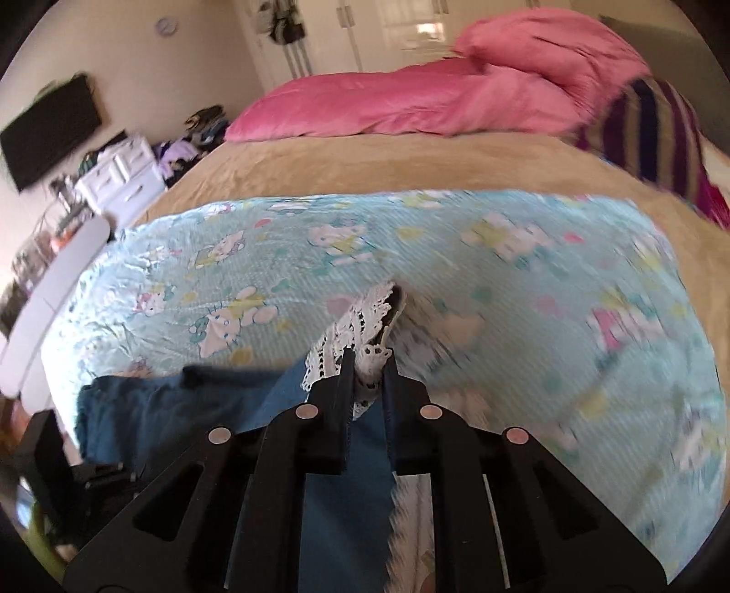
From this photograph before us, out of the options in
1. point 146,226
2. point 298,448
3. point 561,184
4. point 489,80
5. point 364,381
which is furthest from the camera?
point 146,226

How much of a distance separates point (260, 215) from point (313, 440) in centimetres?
50.0

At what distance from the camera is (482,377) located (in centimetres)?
21.5

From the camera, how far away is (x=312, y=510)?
0.162m

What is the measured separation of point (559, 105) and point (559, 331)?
67.5 cm

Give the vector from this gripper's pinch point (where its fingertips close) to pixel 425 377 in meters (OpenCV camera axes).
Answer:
(0.052, 0.038, 0.100)

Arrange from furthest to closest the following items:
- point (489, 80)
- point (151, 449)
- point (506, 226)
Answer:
1. point (489, 80)
2. point (506, 226)
3. point (151, 449)

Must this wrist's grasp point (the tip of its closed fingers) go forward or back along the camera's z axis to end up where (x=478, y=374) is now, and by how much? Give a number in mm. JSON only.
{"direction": "forward", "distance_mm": 89}

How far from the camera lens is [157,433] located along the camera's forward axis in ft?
0.729

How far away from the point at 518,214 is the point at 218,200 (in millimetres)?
669

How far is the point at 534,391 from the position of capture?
0.192 m

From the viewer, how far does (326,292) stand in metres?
0.325

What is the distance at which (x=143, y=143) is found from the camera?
3.948 ft

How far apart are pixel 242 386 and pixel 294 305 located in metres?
0.113

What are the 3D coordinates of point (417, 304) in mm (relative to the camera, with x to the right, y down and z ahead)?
(54, 14, 285)

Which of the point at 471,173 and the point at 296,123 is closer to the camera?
the point at 471,173

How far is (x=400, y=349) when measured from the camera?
0.837 feet

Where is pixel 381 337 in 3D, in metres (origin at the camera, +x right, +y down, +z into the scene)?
(0.008, 0.022, 0.131)

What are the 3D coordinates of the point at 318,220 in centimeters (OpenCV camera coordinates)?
(-7.3, -11.3, 43.5)

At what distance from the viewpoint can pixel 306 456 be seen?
0.212 ft

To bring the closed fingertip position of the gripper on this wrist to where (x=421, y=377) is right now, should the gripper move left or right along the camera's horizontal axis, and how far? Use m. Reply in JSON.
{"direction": "right", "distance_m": 0.048}

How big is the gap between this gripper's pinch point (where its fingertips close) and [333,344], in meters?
0.026

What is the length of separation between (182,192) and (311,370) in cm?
98.5

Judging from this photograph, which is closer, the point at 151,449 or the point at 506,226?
the point at 151,449

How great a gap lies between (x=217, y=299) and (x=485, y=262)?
1.177 ft

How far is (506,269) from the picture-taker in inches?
11.13

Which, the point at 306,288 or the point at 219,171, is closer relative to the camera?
the point at 306,288
